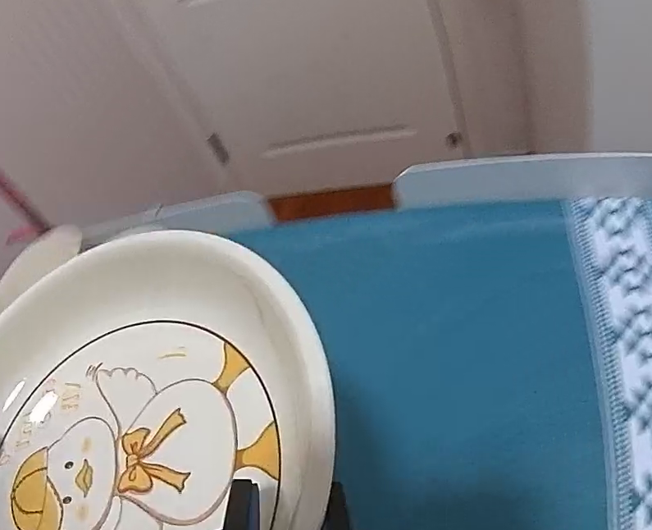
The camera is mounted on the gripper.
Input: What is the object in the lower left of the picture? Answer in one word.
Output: Plate
Input: If I'm looking through this camera, how far away is the blue cloth @ <511, 401> in cm?
Output: about 26.5cm
Input: distance camera the yellow duck drawing @ <134, 433>
In cm, please.
Output: about 16.1cm
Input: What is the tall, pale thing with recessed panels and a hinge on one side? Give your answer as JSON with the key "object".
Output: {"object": "door"}
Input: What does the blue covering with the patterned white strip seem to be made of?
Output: Some kind of fabric
Input: does the spot at pixel <146, 199> exceed 60cm in distance from the camera
Return a boolean.
Output: true
Input: Give the depth of the spot at pixel <638, 206> relative to the camera. In cm, please.
Output: about 32.5cm
